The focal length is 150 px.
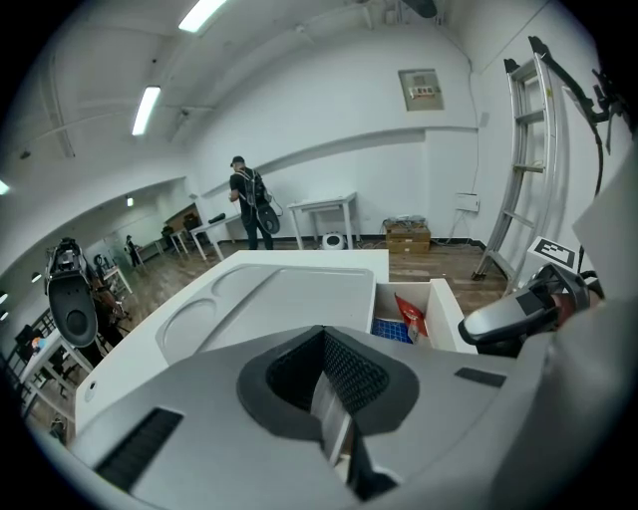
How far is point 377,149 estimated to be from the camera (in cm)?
166.5

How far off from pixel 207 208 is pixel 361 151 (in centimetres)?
373.4

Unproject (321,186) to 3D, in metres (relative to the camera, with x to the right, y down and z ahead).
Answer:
(-0.008, -0.995, 2.177)

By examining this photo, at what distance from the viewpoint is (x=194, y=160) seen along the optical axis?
2.625m

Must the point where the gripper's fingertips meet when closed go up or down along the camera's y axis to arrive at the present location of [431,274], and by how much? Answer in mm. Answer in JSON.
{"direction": "down", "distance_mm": 179}

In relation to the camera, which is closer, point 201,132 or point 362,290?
point 362,290

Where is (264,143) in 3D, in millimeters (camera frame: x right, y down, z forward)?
(-918, -1743, 2032)

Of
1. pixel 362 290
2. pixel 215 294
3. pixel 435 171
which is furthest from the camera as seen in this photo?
pixel 435 171

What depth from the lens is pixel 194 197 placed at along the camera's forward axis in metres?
3.176

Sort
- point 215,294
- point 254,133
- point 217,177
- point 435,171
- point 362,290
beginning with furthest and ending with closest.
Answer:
point 217,177 > point 254,133 > point 435,171 > point 215,294 > point 362,290

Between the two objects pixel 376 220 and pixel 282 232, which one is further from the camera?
pixel 282 232

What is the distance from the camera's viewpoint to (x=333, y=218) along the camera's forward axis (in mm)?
2349

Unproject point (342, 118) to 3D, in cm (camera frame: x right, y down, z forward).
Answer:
(26.0, -171.5, 154.0)

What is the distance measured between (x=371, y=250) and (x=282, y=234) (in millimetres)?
2675

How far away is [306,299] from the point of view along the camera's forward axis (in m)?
0.163

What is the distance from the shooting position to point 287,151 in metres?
2.003

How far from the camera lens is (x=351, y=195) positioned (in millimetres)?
1789

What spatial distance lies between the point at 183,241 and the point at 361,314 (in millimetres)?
5724

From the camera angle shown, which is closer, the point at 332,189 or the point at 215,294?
the point at 215,294

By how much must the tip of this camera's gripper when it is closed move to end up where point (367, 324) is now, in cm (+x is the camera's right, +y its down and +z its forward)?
(3.0, 0.8, 0.8)

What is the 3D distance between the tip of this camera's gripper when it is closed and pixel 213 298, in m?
0.177

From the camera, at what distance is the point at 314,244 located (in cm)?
245.8

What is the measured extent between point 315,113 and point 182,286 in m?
3.322

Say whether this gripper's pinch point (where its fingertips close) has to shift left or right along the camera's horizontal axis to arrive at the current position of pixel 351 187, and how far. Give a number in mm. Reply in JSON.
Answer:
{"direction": "right", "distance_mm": 411}

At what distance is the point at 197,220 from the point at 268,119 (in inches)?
133.96

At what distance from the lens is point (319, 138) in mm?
1776

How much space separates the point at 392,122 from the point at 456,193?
1.177 m
